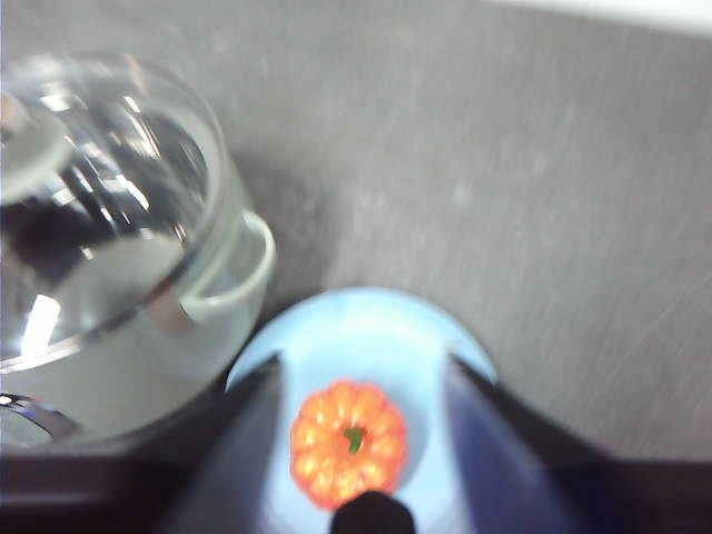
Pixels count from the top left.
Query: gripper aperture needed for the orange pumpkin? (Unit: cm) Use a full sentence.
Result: The orange pumpkin is roughly 7.1 cm across.
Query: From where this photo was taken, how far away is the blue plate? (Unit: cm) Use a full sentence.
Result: The blue plate sits 39.2 cm from the camera.
